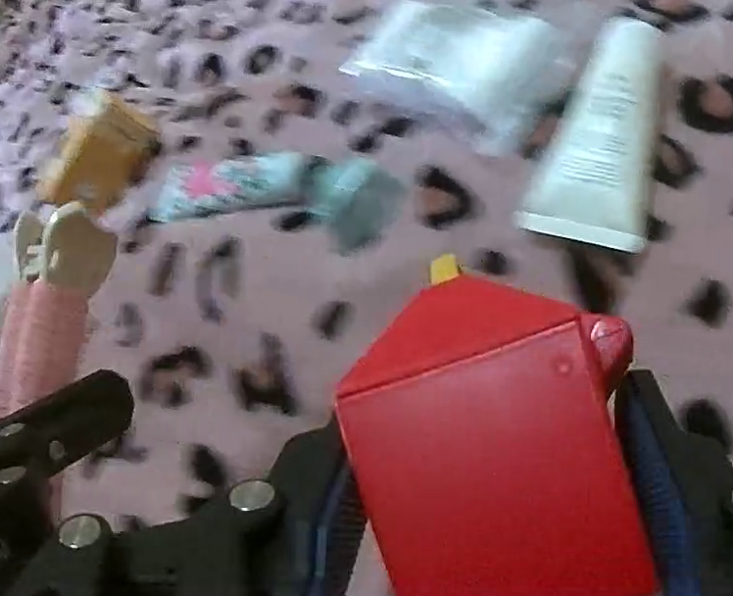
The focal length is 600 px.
In camera coordinates, the clip at (43, 338) has a depth of 15.3 centimetres.
Looking through the camera, the red house-shaped box at (504, 466) is about 8.2 centimetres away.
Behind point (394, 25), at a greater camera distance, sits point (358, 15), by 9.0 centimetres.
From the viewpoint of this photo, point (491, 89) is 24.1 centimetres away.
Of point (573, 278) and point (555, 361), nearest the camera position is point (555, 361).
From the lens, point (287, 417) is about 24.7 centimetres away.
Looking through the camera, point (673, 337) is about 18.9 centimetres away.
